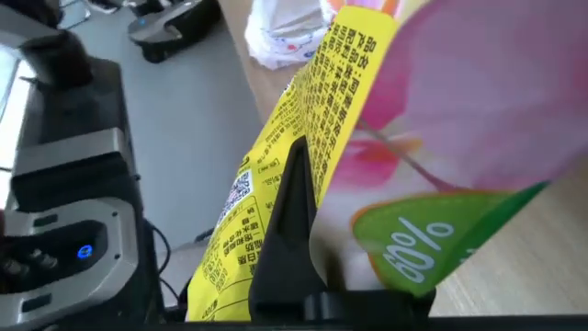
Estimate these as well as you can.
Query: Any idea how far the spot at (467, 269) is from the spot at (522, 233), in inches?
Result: roughly 3.0 inches
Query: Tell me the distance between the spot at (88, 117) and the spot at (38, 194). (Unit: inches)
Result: roughly 5.5 inches
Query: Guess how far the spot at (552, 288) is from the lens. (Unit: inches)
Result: roughly 11.6 inches
